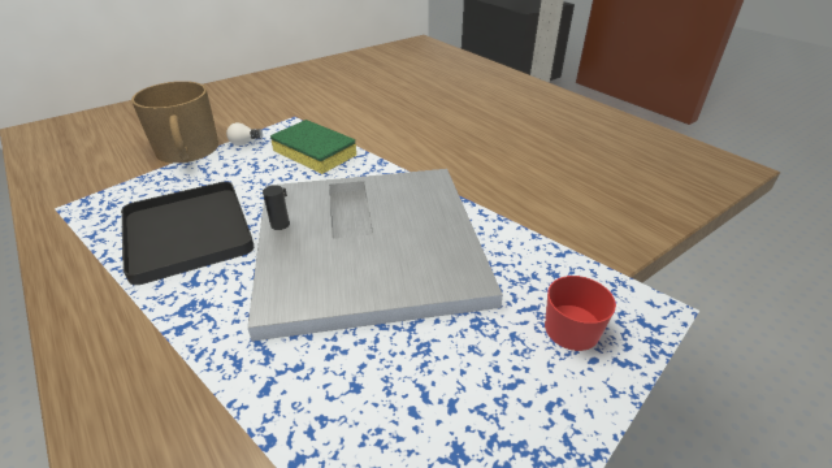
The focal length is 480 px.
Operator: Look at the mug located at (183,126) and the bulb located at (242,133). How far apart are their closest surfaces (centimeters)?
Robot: Around 1.4 cm.
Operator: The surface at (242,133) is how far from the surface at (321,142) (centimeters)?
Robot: Around 11.7 cm.
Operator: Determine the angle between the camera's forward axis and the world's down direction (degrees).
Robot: Around 52°.
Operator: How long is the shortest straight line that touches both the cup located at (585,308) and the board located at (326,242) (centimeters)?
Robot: Around 3.8 cm.
